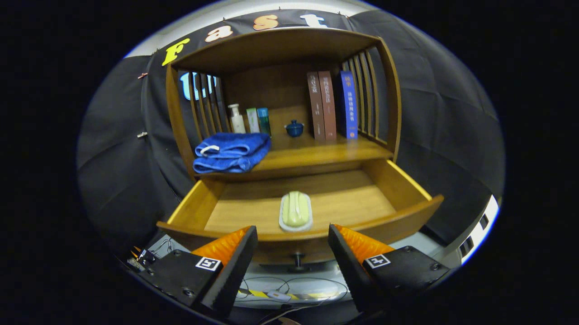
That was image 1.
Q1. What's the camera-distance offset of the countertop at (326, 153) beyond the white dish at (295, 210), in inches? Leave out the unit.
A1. 1.9

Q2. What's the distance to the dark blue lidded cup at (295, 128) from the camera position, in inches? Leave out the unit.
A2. 19.6

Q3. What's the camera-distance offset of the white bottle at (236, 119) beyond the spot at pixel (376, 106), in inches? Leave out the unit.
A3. 5.9

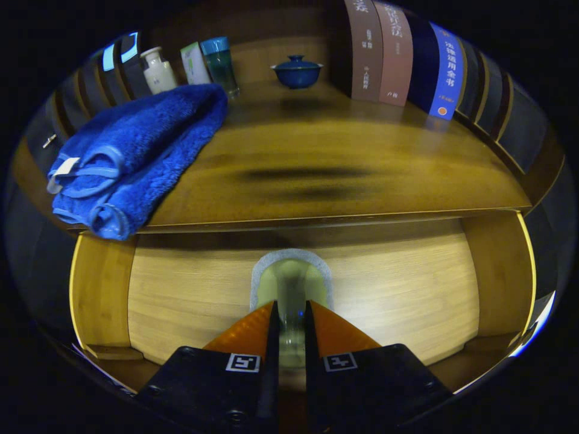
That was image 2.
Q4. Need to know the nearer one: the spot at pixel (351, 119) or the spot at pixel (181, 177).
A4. spot at pixel (181, 177)

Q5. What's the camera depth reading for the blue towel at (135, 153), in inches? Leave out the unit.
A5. 3.5

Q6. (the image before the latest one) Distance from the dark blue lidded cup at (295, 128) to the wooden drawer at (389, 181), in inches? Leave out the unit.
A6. 14.0

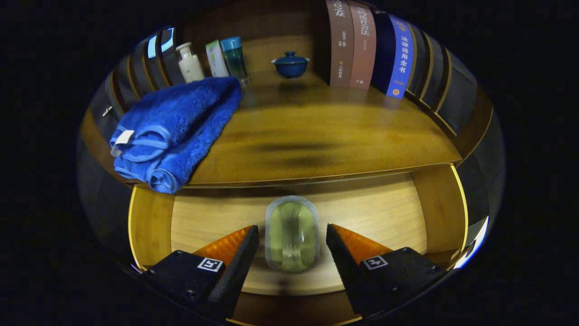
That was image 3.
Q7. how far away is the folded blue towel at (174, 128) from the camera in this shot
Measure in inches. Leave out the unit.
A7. 3.7

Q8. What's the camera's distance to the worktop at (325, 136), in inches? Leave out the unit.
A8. 5.6

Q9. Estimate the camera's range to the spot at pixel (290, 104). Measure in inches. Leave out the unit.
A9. 7.1

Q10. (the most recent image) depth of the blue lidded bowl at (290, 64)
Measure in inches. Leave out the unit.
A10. 7.6

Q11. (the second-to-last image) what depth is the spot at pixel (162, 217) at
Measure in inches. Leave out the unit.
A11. 4.4

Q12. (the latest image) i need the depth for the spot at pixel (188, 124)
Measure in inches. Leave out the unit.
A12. 4.2

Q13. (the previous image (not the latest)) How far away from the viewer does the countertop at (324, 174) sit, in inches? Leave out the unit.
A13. 4.7

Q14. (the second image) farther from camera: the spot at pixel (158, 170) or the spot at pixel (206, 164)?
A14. spot at pixel (206, 164)

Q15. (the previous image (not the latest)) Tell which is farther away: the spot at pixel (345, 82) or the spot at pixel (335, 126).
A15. spot at pixel (345, 82)

